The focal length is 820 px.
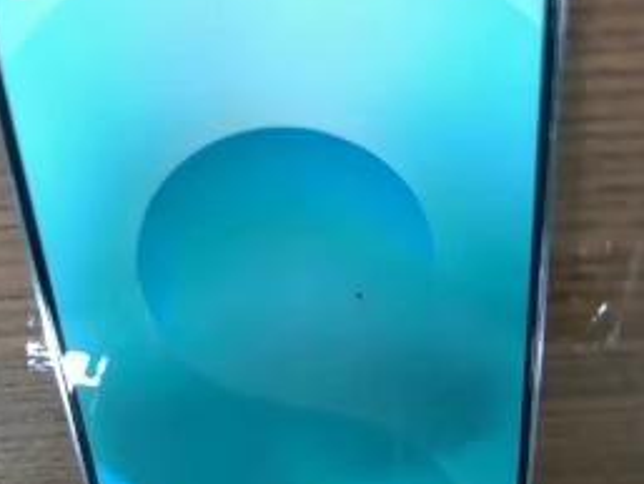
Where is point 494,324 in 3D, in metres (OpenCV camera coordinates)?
(0.024, 0.012, 0.115)

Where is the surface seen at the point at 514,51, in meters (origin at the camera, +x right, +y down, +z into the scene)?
(0.023, -0.023, 0.098)

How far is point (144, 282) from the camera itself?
0.367 feet

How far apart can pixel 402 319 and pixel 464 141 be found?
2.7cm

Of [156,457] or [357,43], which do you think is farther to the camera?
[156,457]

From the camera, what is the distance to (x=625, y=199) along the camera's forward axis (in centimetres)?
11.6

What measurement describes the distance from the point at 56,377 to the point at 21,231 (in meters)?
0.024

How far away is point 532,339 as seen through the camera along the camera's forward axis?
0.116 m

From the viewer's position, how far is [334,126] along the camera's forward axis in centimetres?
10.3

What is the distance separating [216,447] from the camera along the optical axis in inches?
4.87

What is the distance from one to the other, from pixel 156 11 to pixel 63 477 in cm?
8.2

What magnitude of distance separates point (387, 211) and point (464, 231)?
0.011 meters

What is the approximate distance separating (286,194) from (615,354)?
60mm

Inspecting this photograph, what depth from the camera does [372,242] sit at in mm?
109

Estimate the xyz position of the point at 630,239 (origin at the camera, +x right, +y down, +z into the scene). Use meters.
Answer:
(0.045, 0.000, 0.119)

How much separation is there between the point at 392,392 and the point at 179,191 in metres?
0.043

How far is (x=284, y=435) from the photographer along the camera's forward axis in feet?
0.402

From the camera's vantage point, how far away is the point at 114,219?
0.355 feet

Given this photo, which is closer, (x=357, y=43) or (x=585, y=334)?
(x=357, y=43)

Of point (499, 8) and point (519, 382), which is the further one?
point (519, 382)

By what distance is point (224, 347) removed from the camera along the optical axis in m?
0.116
